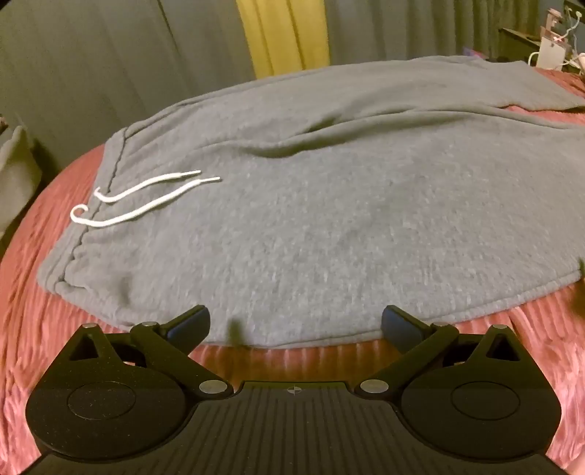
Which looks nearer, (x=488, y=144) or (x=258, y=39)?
(x=488, y=144)

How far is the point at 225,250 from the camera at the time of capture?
231 mm

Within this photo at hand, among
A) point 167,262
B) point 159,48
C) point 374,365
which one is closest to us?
point 374,365

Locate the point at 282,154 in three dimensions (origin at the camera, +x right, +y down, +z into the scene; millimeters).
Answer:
(-10, -94, 278)

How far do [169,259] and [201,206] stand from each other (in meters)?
0.062

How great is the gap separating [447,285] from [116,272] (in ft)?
0.968

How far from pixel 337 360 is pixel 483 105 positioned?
366 millimetres

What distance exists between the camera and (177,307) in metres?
0.208

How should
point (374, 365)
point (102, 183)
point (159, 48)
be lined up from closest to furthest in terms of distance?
point (374, 365) → point (102, 183) → point (159, 48)

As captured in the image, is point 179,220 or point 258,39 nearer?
point 179,220

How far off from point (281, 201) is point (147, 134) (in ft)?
1.071

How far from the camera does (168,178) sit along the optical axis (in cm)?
27.7

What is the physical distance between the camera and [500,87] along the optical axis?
0.320 metres

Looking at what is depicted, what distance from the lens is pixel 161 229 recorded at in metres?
0.264

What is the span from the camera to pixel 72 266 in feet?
0.729

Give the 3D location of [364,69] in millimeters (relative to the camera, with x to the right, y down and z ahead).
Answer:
(129, -312, 409)

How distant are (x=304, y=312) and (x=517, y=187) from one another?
0.238 meters

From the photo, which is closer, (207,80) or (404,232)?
(404,232)

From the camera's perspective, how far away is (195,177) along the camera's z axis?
0.931 ft

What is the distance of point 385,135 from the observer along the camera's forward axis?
0.272m

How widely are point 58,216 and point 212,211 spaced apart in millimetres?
329

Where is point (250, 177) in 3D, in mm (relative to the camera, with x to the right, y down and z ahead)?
(-42, -67, 271)

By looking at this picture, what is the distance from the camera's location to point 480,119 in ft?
0.864
